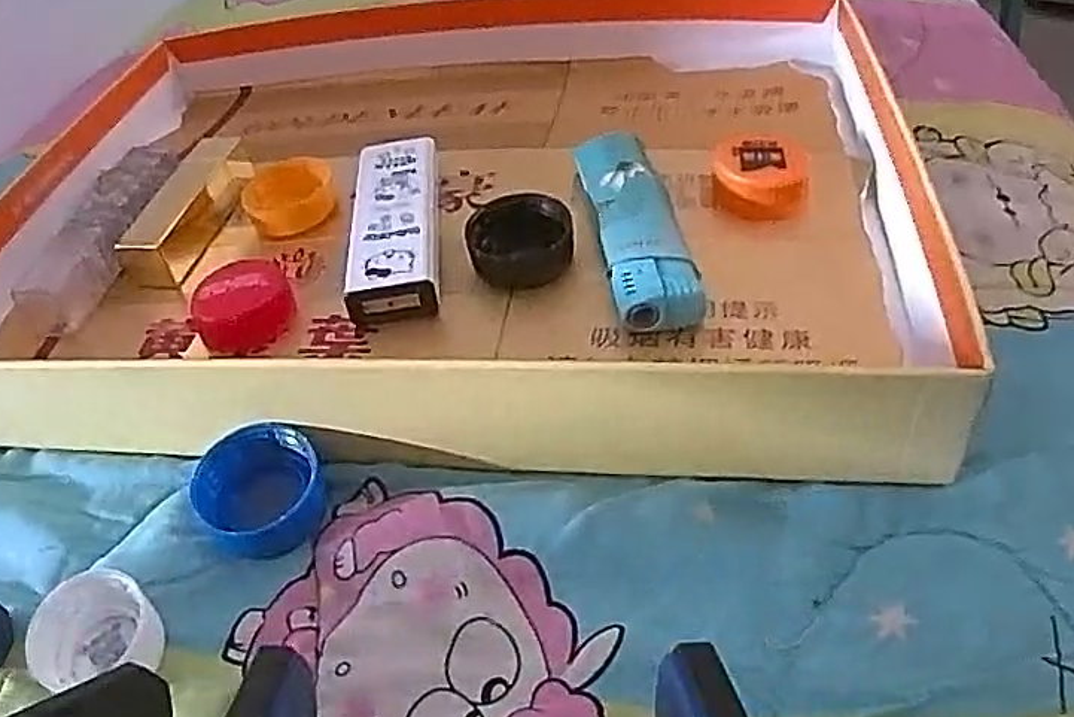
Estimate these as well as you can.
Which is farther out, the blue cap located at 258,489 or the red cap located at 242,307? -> the red cap
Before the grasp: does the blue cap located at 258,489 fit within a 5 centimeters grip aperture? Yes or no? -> yes
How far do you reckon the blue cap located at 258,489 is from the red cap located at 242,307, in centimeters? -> around 6.4 centimeters
